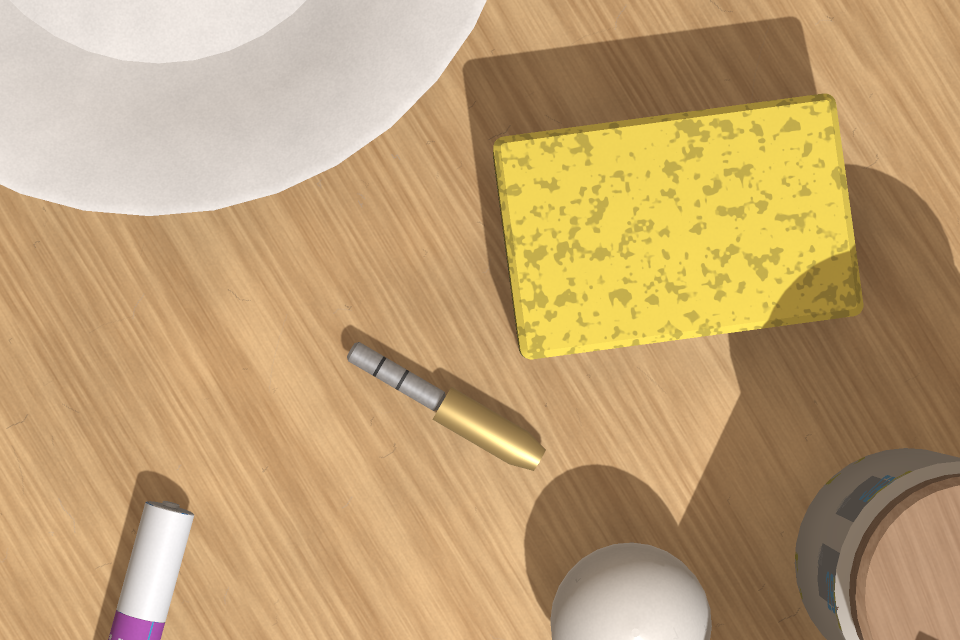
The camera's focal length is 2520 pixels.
> Depth of the sponge at <677, 226> from the viewer? A rough figure will do. Tell me briefly.
Roughly 27 inches.
> Need depth of the plug at <455, 411> from the camera. A rough figure will do. Tell me briefly.
Its depth is about 28 inches.
> For this image, determine the depth of point <646, 240>. A rough figure will do. Tell me briefly.
Estimated at 27 inches.
